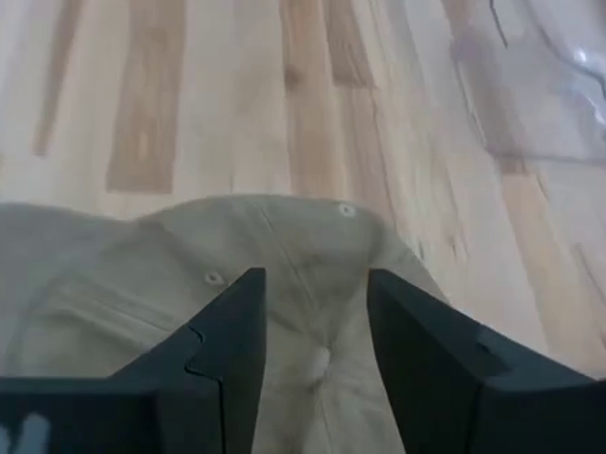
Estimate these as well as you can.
Quick check: fingertips to the crown at pixel (287, 254), along the approach axis, how far in millimeters? Digits only.
=> 77
